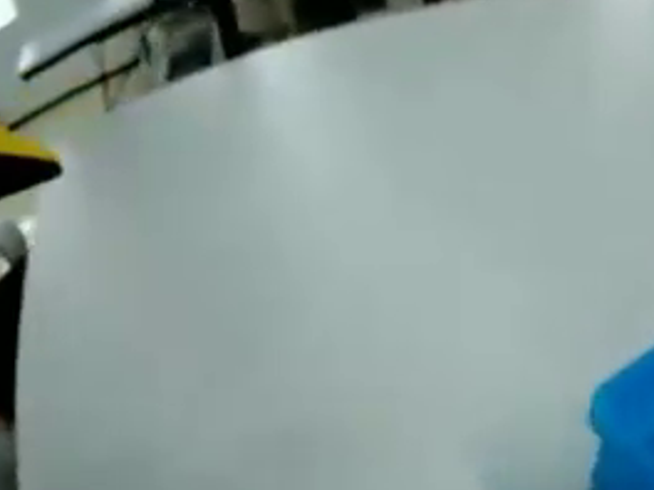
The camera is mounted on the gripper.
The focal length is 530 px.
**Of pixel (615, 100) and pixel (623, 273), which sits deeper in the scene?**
pixel (615, 100)

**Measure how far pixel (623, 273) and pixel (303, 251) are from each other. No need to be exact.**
17 centimetres

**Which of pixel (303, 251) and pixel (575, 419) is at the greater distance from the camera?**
pixel (303, 251)

